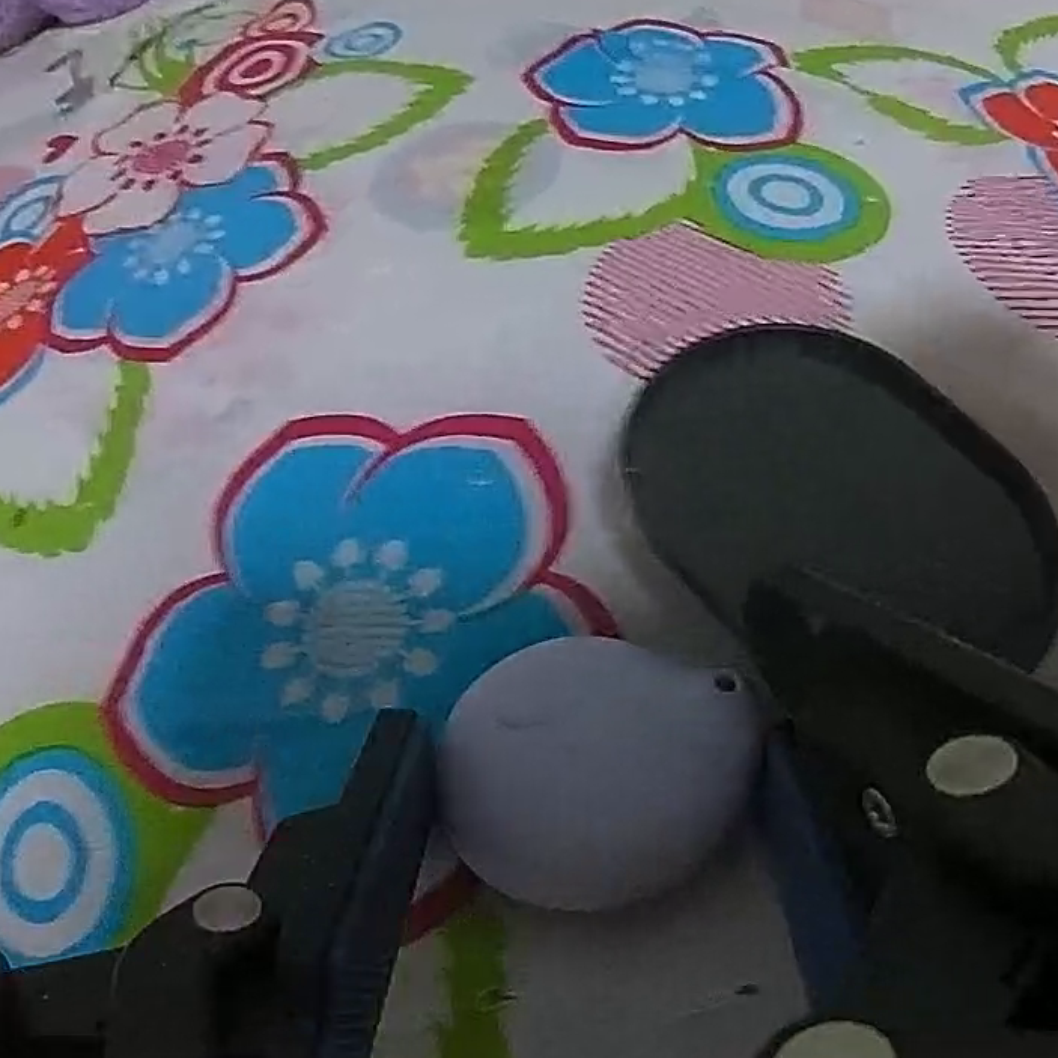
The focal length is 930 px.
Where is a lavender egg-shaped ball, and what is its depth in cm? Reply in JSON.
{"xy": [598, 769], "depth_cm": 11.1}
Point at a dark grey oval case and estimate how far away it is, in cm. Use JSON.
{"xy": [843, 483], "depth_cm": 12.9}
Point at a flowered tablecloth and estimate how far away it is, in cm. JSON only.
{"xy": [336, 285], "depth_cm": 19.5}
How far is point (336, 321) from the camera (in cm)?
18.8
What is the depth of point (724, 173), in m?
0.21
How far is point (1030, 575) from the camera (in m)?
0.12
